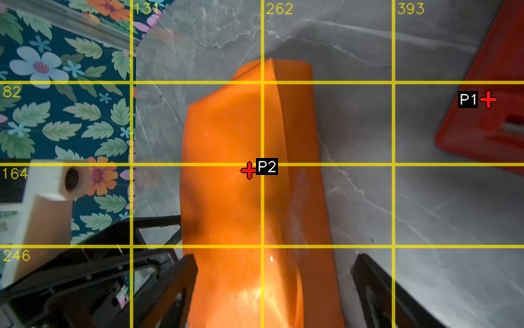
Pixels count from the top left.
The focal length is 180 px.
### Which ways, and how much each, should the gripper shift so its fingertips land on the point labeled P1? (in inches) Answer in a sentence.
The displacement from the fingertips to the point labeled P1 in the end-effector frame is 4.7 inches right, 2.7 inches up and 1.7 inches forward.

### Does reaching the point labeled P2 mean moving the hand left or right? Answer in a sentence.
To center on the point labeled P2, the arm must translate left.

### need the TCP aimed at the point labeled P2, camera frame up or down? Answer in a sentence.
Aiming the end effector at the point labeled P2 requires, in the camera image, a move up.

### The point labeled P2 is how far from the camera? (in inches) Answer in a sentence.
The camera is separated from the point labeled P2 by 5.1 inches.

